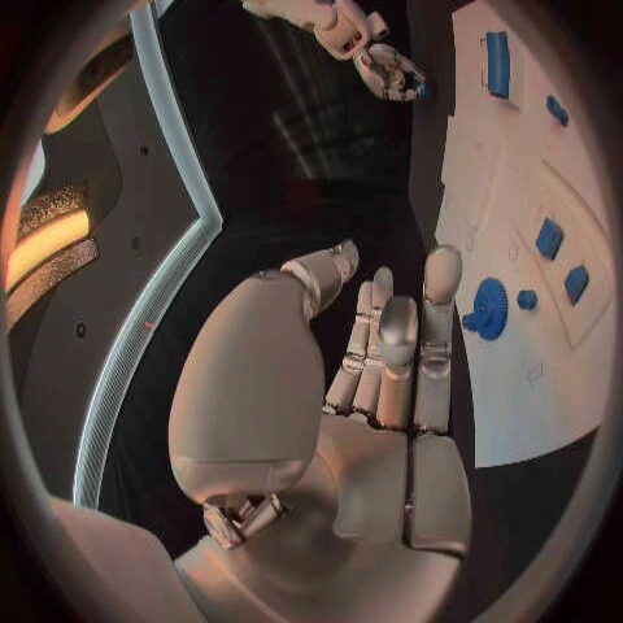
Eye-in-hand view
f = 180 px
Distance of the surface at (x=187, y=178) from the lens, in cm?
The depth is 111.4 cm.
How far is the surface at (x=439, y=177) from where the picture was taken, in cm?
Looks like 29.2 cm.
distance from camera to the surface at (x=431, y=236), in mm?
403 mm from the camera.
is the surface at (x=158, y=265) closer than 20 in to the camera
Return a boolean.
false
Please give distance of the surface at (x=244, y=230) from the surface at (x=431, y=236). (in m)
Straight line: 1.276 m.
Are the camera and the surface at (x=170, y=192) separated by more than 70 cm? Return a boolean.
true
